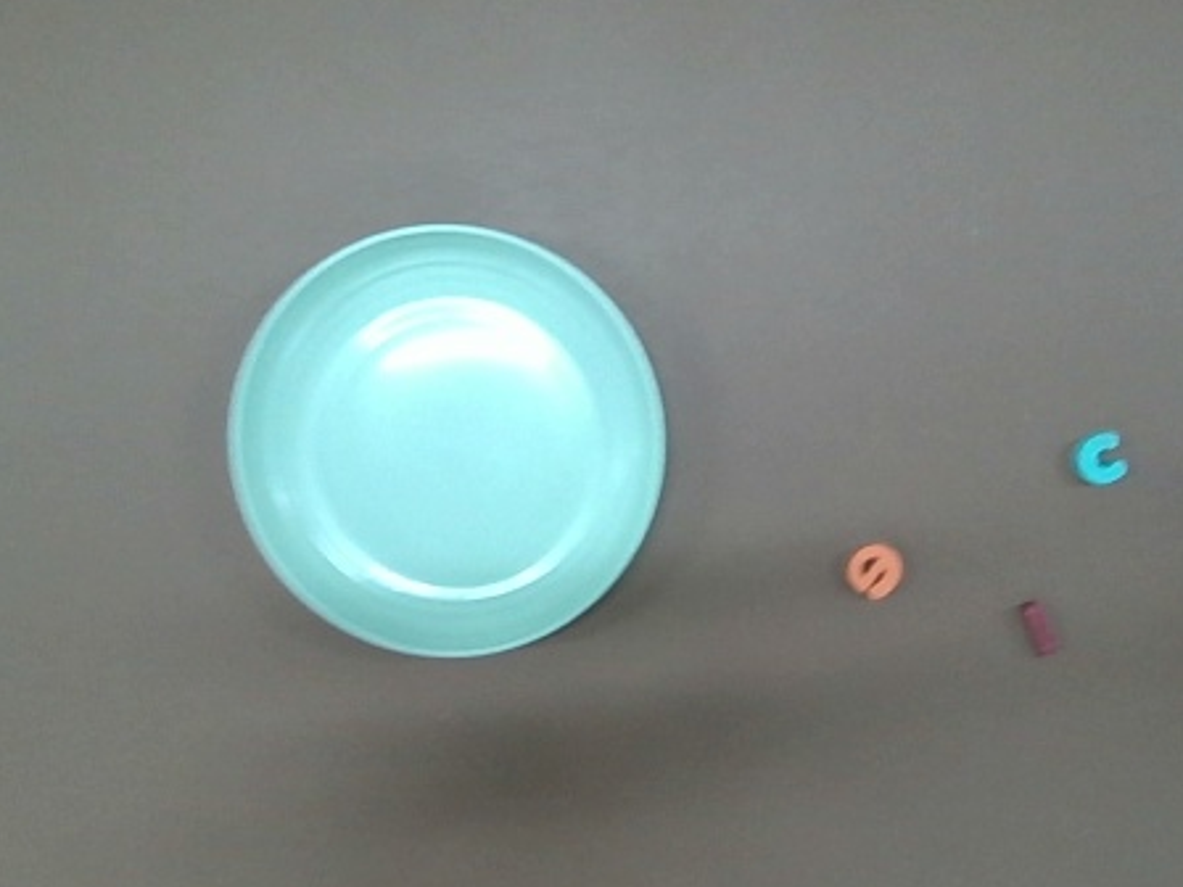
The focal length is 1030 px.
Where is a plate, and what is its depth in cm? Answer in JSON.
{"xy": [450, 405], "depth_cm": 48.5}
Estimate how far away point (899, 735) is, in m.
0.518
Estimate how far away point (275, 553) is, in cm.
47.3
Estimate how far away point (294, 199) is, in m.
0.475
